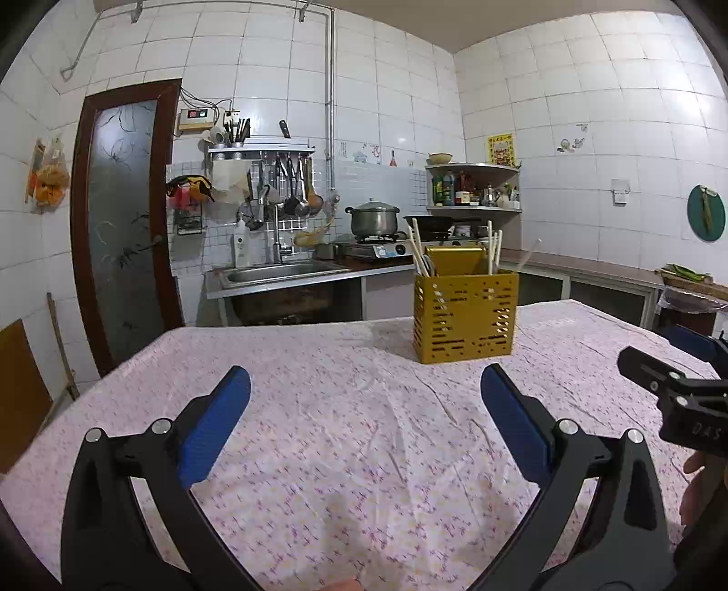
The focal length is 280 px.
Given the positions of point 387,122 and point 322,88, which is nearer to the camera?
point 322,88

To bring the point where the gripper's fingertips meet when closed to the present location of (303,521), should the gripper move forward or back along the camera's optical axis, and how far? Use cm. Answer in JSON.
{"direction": "forward", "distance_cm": 2.1}

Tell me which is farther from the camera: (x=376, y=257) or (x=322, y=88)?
(x=322, y=88)

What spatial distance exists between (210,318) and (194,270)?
10.92 inches

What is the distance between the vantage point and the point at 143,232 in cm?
110.9

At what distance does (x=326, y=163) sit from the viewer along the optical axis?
1.570 metres

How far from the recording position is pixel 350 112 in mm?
1583

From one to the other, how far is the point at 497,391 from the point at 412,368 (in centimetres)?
29.5

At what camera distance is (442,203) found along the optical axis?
2010mm

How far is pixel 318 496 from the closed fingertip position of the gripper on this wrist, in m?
0.143

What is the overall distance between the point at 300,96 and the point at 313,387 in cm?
170.6

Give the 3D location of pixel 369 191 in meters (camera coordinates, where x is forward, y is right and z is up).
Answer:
(1.768, 0.037, 0.646)

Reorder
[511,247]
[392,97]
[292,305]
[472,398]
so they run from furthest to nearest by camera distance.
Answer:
[511,247] → [392,97] → [292,305] → [472,398]

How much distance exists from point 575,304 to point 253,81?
1.848m

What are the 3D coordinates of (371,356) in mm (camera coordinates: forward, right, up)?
(426, 13, -102)

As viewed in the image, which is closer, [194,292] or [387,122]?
[194,292]

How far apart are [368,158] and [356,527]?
188.4 cm

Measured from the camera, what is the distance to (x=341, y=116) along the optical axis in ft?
5.115

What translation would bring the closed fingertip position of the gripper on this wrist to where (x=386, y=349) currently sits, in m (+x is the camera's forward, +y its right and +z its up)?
(0.318, 0.037, -0.063)

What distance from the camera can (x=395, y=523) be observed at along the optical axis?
15.0 cm

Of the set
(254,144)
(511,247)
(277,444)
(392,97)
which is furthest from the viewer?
(511,247)

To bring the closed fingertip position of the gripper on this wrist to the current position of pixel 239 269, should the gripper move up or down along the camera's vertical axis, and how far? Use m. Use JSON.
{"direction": "up", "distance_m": 0.135}

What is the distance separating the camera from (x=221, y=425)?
0.081 metres

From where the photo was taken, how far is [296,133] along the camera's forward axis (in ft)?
4.723

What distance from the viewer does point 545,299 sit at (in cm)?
133.8

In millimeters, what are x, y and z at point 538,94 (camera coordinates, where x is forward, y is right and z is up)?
(1452, 1346, 1502)

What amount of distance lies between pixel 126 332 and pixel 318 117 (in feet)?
5.565
